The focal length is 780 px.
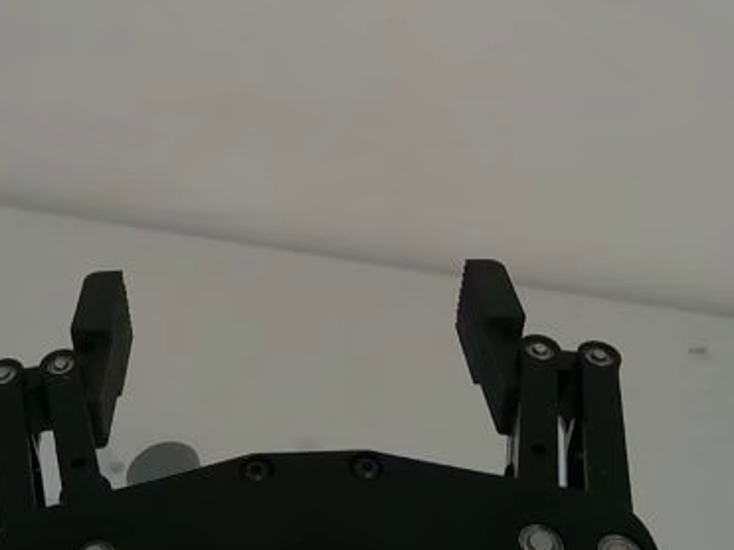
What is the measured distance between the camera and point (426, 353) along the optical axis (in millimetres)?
358

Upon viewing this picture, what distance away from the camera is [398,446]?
1.064ft

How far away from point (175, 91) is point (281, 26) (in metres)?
0.073

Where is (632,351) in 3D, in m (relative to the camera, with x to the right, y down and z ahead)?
(0.116, 0.033, 0.369)

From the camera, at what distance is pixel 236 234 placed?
453mm

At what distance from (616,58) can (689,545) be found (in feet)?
0.688

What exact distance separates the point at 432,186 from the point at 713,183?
13.6 cm

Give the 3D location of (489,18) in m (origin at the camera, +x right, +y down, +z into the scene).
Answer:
(0.058, -0.122, 0.372)

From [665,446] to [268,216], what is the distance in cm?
22.9

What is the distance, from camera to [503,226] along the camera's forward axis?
432 mm

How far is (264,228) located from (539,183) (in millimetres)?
153

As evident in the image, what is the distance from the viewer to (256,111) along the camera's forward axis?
1.364 feet

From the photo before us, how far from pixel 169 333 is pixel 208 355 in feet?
0.075

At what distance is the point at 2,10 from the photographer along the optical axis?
1.311 ft

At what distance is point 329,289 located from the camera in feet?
1.252

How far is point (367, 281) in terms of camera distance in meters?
0.387

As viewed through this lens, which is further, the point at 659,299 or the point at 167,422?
the point at 659,299

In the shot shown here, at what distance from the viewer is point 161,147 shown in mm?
433

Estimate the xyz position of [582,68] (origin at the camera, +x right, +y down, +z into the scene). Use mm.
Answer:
(102, -99, 381)
